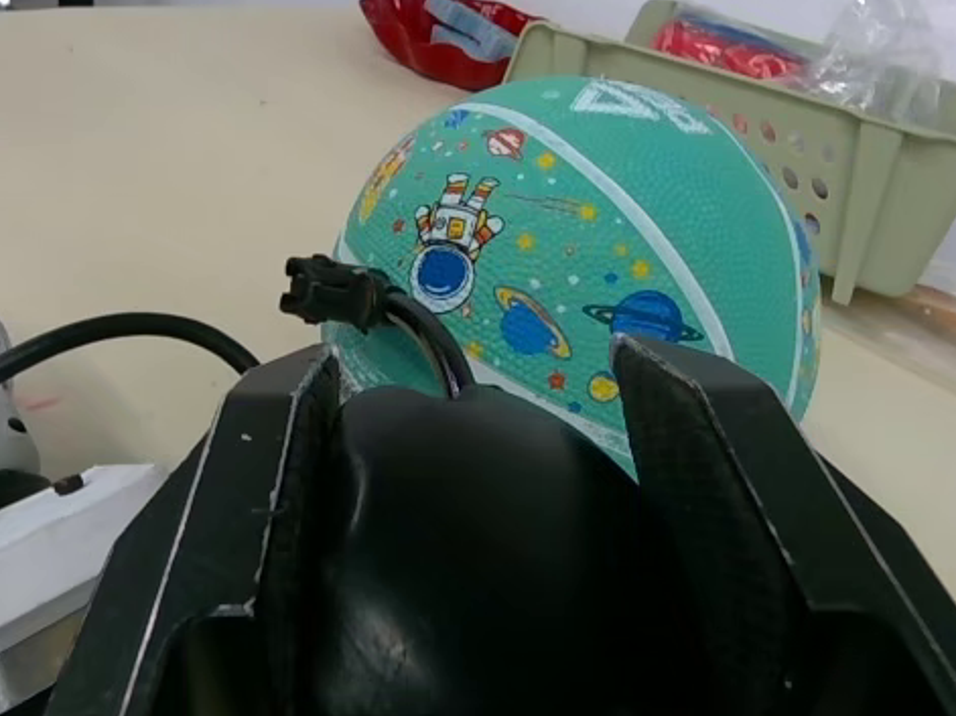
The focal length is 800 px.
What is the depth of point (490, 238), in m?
0.221
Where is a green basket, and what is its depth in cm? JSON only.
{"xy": [877, 187], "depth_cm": 45.2}
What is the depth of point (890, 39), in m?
0.535
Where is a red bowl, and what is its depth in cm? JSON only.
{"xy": [394, 11], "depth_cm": 78.1}
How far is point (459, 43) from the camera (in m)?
0.766
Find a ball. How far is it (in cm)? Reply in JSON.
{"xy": [557, 213], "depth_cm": 21.6}
